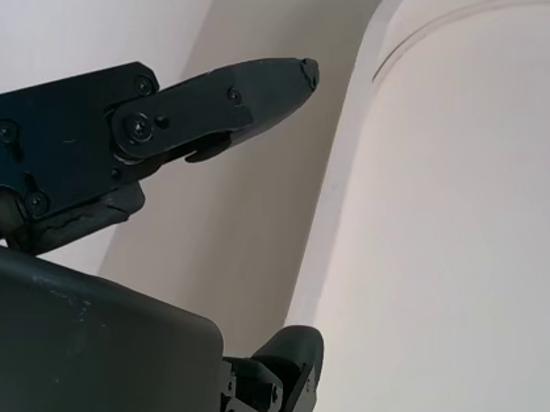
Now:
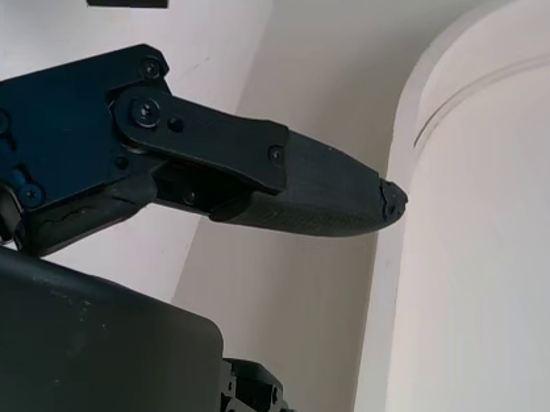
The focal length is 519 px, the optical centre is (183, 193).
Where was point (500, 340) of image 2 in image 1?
[426, 265]
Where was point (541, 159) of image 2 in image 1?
[491, 100]
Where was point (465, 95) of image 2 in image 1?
[430, 29]
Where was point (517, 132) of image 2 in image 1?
[474, 71]
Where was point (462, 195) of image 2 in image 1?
[413, 129]
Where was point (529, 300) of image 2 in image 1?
[457, 231]
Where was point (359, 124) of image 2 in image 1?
[325, 50]
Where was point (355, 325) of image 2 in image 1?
[298, 244]
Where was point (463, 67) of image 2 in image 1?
[433, 1]
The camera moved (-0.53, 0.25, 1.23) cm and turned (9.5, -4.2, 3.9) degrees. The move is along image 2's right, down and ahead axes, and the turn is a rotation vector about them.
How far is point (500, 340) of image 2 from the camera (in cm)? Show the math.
Match in image 1: (426, 265)
Lens distortion: small
Corrected for the turn = (426, 265) rotated by (-9.5, 4.2, -3.9) degrees = (492, 341)
Parallax in x = 492 - 500 = -8 px, too small to triangulate
Depth by eye ≈ 69.8 cm
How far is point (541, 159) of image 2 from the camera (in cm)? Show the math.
Match in image 1: (491, 100)
Lens distortion: small
Corrected for the turn = (491, 100) rotated by (-9.5, 4.2, -3.9) degrees = (534, 162)
Parallax in x = 534 - 541 = -7 px, too small to triangulate
Depth by eye ≈ 83.2 cm
